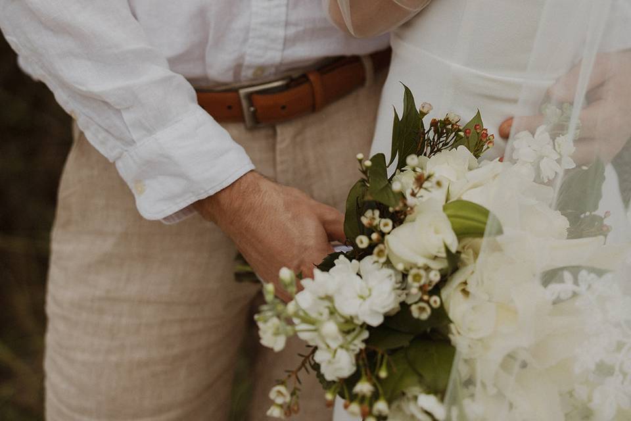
1. what is distance of the shirt cuff to the camera
Answer in cm.
86
2. How far does the brown leather belt located at x=290, y=93 sit from the silver belt buckle located at x=248, y=100? Answer in cm.
4
3. Estimate the distance from the camera to the surface at x=583, y=346. Answer in cm.
68
4. What distance separates the brown leather belt from the camera? Answer in cm.
99
